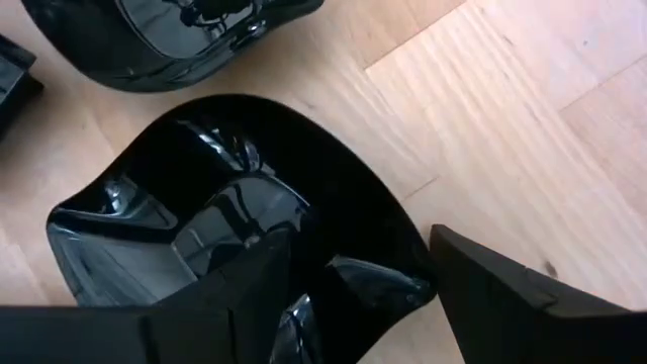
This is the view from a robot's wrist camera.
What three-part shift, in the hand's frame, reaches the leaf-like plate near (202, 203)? 4.9 cm to the left, 1.4 cm up, 0.3 cm back
